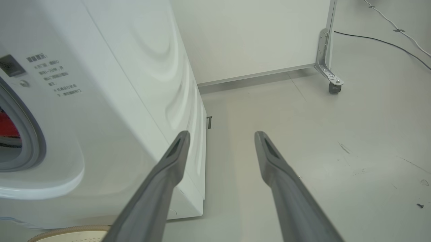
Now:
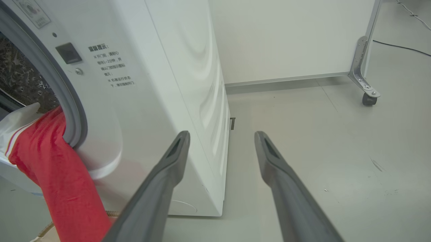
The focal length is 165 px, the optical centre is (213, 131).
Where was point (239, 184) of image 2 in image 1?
[219, 182]
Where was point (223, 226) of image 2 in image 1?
[205, 225]
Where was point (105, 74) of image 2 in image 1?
[50, 84]
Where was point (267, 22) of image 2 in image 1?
[233, 20]
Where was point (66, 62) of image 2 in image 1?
[9, 75]
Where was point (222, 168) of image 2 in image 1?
[200, 168]
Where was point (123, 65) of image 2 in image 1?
[66, 73]
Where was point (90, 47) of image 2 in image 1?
[28, 58]
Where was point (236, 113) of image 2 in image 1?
[212, 112]
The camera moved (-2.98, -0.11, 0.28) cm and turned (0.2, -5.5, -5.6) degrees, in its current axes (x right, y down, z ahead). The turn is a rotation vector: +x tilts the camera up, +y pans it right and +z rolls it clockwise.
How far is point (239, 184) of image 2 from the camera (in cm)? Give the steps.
Match in image 1: (219, 182)
Lens distortion: small
Without the rotation = (219, 182) rotated by (-0.2, 5.5, 5.6) degrees = (230, 184)
Parallax in x = 230 - 239 = -9 px, too small to triangulate
Estimated depth ~ 53.0 cm
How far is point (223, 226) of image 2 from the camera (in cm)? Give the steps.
Match in image 1: (205, 225)
Lens distortion: small
Without the rotation = (205, 225) rotated by (-0.2, 5.5, 5.6) degrees = (212, 225)
Parallax in x = 212 - 223 = -11 px
Pixels from centre = 212 - 213 = -1 px
Depth = (focal length * move right - pixels from centre * move ahead) / parallax = (165 * (-2.98) - (-1) * 0.28) / (-11) = (-491.7 - (-0.28)) / (-11) = -491.42 / (-11) = 44.7 cm
